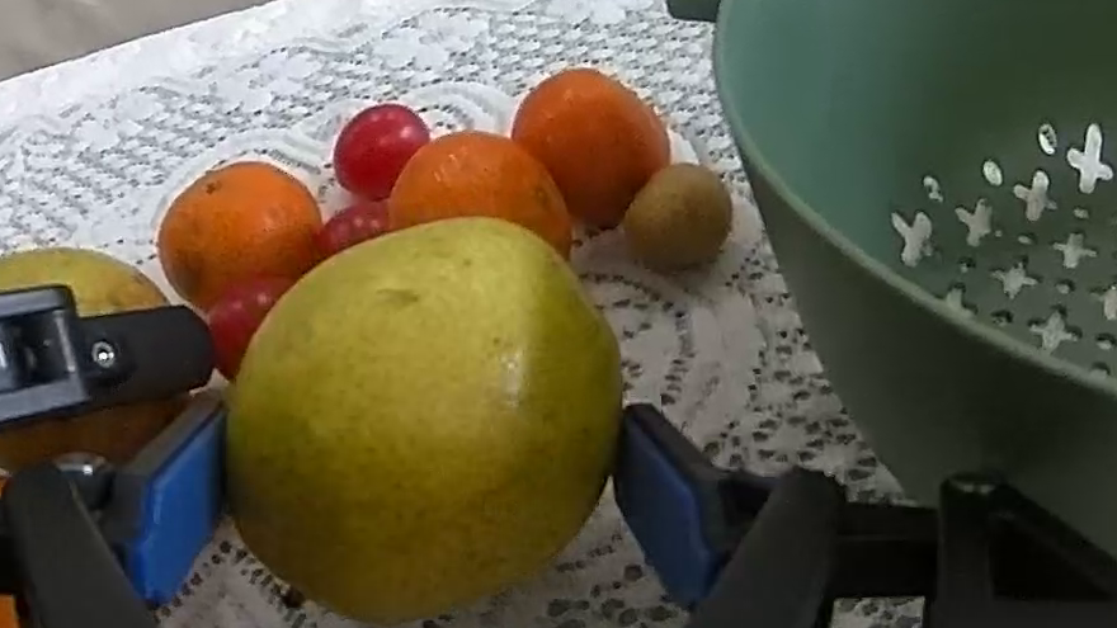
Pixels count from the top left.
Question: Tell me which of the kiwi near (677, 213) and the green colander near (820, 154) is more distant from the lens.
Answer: kiwi

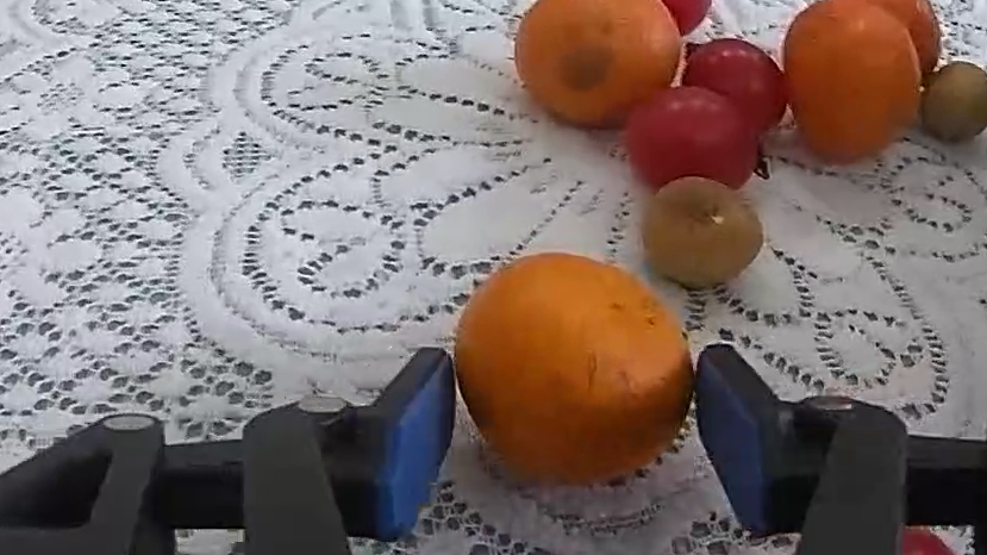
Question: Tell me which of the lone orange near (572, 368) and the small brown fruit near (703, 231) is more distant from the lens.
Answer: small brown fruit

